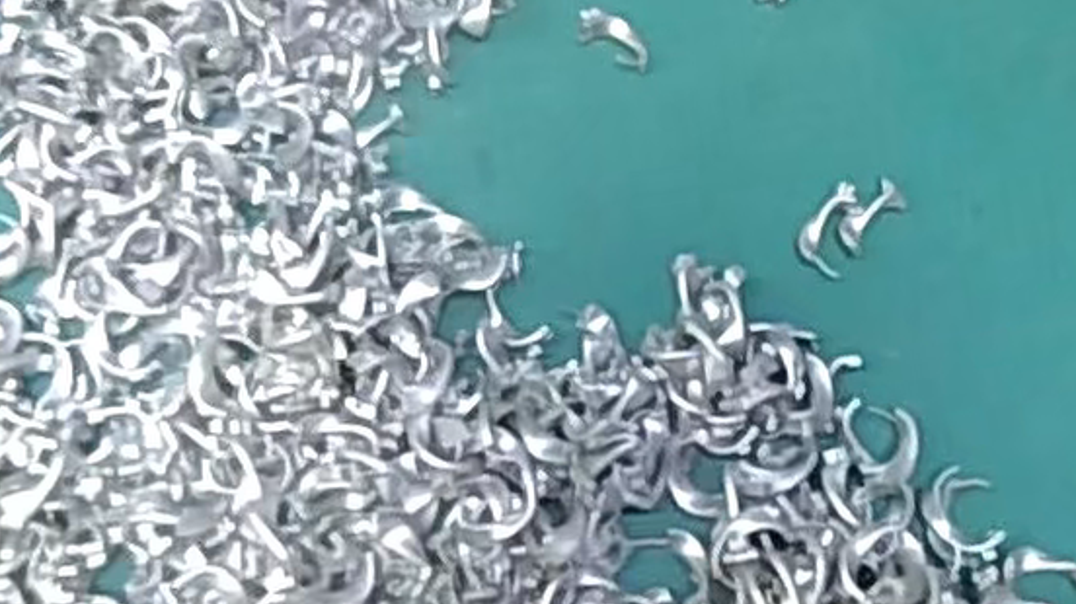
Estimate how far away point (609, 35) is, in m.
0.322
